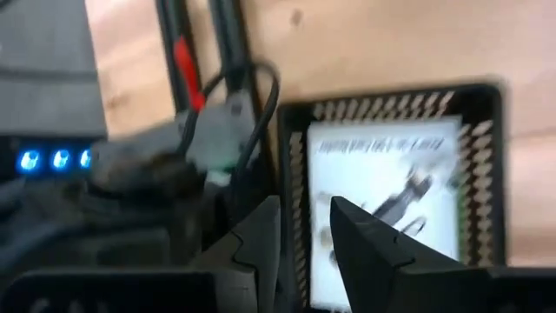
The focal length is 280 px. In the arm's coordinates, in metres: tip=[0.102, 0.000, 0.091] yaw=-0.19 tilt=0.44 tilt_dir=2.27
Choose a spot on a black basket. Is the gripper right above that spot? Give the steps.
Black basket: at (474, 174)
Going straight down, the gripper lands at: (343, 174)
Error right in the picture ≈ 0.085 m
Error up in the picture ≈ 0.002 m
Picture right, in the arm's axes = (cos(yaw), sin(yaw)) = (cos(-0.19), sin(-0.19)) = (0.982, -0.189)
Picture up, in the arm's axes = (-sin(yaw), cos(yaw)) = (0.189, 0.982)
Move = error right × picture right + error up × picture up = 0.085 × (0.982, -0.189) + 0.002 × (0.189, 0.982) = (0.084, -0.014) m
New position = tip + move = (0.102, 0.000) + (0.084, -0.014) = (0.186, -0.014) m
Distance to move = √(0.084² + (-0.014)²) = 0.085 m
Lined up (within 0.02 m)? 0.085 ≥ 0.02, so no
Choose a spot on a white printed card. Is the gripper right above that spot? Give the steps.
White printed card: at (373, 174)
Going straight down, the gripper lands at: (343, 174)
Error right in the picture ≈ 0.021 m
Error up in the picture ≈ 0.000 m
Picture right, in the arm's axes = (cos(yaw), sin(yaw)) = (cos(-0.19), sin(-0.19)) = (0.982, -0.189)
Picture up, in the arm's axes = (-sin(yaw), cos(yaw)) = (0.189, 0.982)
Move = error right × picture right + error up × picture up = 0.021 × (0.982, -0.189) + 0.000 × (0.189, 0.982) = (0.021, -0.004) m
New position = tip + move = (0.102, 0.000) + (0.021, -0.004) = (0.123, -0.004) m
Distance to move = √(0.021² + (-0.004)²) = 0.021 m
Lined up (within 0.02 m)? 0.021 ≥ 0.02, so no
